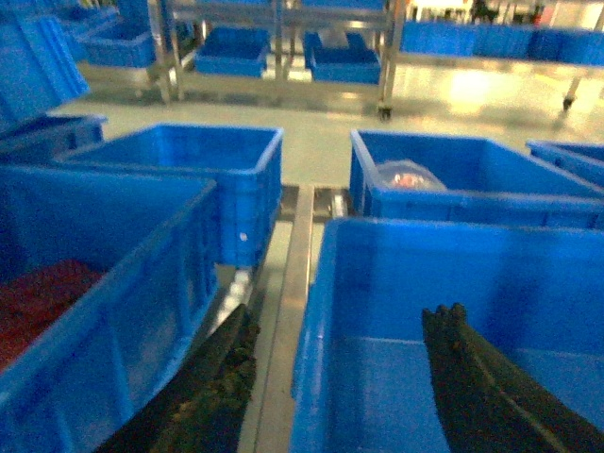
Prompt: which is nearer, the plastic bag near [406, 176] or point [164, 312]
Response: point [164, 312]

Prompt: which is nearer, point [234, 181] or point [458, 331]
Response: point [458, 331]

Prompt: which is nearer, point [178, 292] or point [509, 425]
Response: point [509, 425]

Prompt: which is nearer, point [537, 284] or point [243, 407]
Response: point [243, 407]

